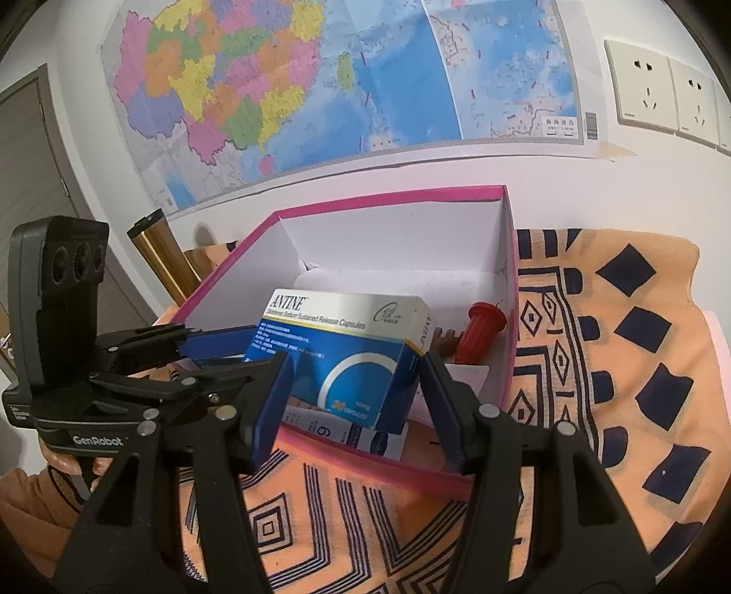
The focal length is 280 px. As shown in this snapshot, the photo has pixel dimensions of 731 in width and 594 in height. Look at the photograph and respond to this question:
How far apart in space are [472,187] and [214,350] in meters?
0.251

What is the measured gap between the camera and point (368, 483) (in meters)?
0.174

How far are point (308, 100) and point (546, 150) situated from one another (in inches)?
10.67

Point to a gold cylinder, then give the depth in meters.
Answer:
(160,261), 0.422 meters

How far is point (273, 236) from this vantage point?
0.363 meters

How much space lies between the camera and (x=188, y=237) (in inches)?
24.73

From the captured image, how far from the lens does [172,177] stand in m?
0.499

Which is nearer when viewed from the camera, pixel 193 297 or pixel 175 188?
pixel 193 297

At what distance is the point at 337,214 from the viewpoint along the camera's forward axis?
32.4 cm

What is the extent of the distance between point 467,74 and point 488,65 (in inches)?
0.98

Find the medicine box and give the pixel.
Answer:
[338,357]

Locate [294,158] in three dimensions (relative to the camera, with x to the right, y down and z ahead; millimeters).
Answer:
(-81, -174, 348)

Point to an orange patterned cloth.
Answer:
(594,366)

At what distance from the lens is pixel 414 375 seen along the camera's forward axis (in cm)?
11.4

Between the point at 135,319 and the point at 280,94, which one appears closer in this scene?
the point at 280,94

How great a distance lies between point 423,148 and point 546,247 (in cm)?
16.7

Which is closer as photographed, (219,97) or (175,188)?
(219,97)

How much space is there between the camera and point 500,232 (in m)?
0.250

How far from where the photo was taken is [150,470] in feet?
0.147

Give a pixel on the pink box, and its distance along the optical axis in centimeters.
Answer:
(393, 197), 27.9 centimeters

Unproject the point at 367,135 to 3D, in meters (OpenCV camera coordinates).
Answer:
(0.015, -0.170, 0.285)
